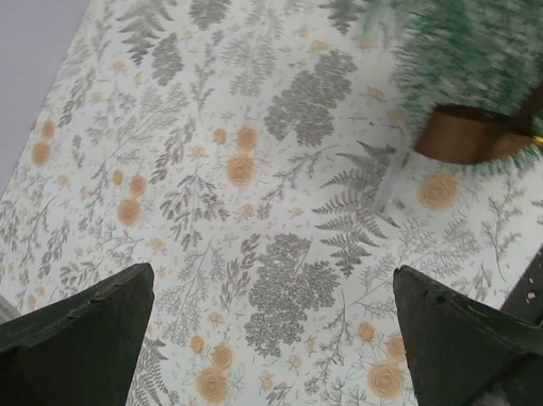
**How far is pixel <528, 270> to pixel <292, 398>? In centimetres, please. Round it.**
Close to 30 centimetres.

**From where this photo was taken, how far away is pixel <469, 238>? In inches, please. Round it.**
Maybe 17 inches.

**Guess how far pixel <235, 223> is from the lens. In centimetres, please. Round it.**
It's roughly 53 centimetres from the lens.

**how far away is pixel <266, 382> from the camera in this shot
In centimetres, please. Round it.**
50 centimetres, roughly.

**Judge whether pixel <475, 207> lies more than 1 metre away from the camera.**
No.

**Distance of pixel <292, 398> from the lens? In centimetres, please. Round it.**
Maybe 48 centimetres.

